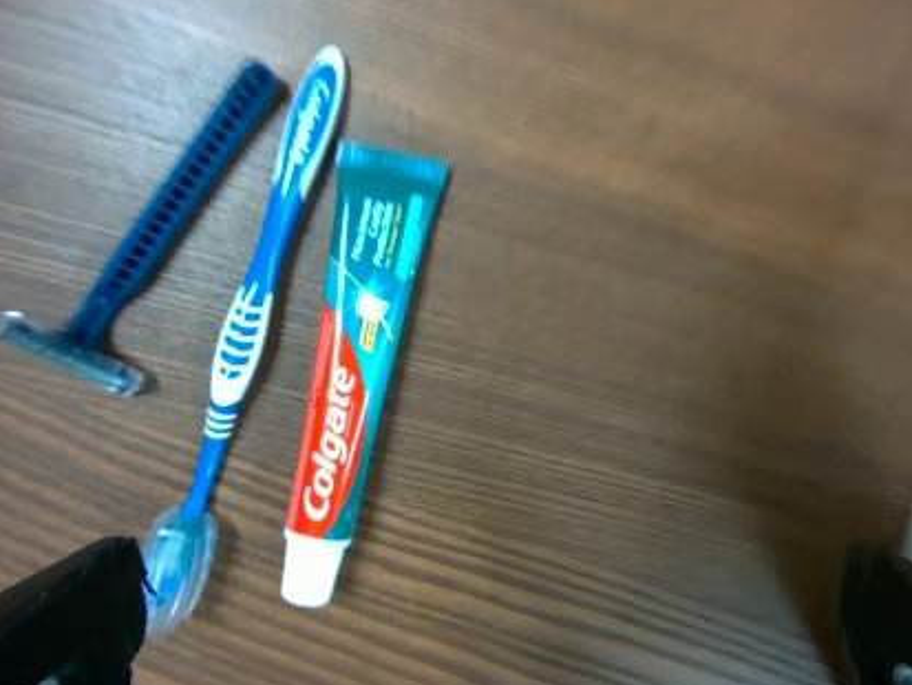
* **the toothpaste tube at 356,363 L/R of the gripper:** Left.
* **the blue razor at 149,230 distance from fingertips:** 17.5cm.
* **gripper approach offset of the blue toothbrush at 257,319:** 12.8cm.
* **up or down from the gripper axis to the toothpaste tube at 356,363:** Down.
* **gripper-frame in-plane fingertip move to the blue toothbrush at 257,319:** 7.2cm left / 2.5cm down.
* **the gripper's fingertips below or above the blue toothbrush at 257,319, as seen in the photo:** Below.
